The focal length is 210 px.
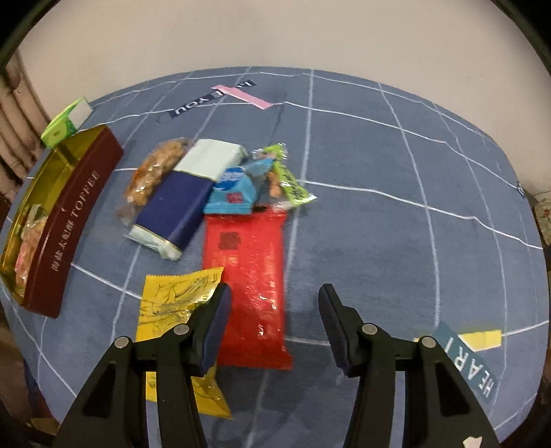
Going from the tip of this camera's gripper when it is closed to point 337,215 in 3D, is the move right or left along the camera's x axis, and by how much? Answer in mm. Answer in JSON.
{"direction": "right", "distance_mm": 48}

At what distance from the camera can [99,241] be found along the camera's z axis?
0.517 feet

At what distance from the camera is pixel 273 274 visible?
0.428 feet

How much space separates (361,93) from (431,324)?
32.1 cm

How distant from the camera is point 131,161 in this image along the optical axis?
8.07 inches

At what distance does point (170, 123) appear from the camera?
233 millimetres

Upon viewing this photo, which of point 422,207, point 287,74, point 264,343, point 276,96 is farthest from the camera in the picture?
point 287,74

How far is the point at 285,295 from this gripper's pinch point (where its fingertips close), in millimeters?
10

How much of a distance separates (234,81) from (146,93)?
0.662 feet

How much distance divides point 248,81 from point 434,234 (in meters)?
0.333

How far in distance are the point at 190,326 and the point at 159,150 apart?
0.171 metres

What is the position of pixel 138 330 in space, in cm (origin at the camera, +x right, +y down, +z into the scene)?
(-9.1, 6.4, 11.1)

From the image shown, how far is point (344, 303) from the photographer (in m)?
0.132

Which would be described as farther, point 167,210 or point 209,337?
point 167,210

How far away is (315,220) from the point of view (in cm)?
16.1

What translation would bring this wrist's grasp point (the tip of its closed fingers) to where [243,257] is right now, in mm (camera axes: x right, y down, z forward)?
(-21, -22, 6)

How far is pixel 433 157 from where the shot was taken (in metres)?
0.199

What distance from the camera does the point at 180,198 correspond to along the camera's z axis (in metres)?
0.155

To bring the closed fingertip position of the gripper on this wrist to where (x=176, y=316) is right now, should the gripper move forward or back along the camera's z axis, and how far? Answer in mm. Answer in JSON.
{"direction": "back", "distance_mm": 23}

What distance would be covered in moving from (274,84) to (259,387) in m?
0.363

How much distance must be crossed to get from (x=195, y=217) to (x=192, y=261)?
1.28 inches

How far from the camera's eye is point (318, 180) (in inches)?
7.04

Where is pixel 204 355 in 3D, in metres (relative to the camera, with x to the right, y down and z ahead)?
(-0.026, 0.045, 0.067)

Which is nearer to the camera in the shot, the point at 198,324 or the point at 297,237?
the point at 198,324

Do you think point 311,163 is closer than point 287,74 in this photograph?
Yes

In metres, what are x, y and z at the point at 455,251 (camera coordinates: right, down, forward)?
(0.168, 0.016, 0.144)

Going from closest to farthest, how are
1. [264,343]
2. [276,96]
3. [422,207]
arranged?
[264,343] → [422,207] → [276,96]
